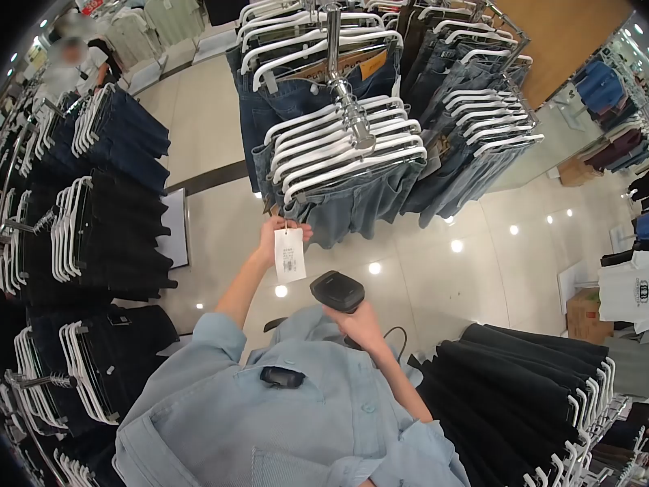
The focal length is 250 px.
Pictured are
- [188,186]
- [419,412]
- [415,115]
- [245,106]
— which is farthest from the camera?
[188,186]

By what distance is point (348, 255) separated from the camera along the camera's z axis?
1.624 meters

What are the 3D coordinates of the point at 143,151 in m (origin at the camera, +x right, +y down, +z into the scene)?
(-0.939, -0.482, 0.980)

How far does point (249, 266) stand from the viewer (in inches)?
19.98

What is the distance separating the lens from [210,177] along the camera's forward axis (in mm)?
1856

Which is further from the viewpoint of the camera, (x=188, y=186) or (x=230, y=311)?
(x=188, y=186)

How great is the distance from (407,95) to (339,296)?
0.715m

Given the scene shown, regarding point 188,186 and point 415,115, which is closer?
point 415,115

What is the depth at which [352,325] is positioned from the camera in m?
0.422

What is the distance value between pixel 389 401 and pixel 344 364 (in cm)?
9.7

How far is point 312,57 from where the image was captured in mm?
505

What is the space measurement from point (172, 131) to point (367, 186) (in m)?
1.971

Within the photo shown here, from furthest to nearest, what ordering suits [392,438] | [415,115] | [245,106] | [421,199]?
[421,199] → [415,115] → [245,106] → [392,438]

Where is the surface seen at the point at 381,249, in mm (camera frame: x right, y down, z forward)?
(386, 36, 1659)

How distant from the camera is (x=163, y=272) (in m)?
1.118

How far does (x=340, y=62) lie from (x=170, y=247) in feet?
5.399

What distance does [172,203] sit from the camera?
161.1 centimetres

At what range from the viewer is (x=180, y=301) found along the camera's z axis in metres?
1.491

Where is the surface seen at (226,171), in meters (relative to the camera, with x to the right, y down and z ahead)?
(-0.825, -0.603, 1.922)

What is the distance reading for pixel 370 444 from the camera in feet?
0.618

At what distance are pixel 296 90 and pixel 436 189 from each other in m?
0.608

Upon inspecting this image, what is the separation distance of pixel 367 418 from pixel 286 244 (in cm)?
44.6
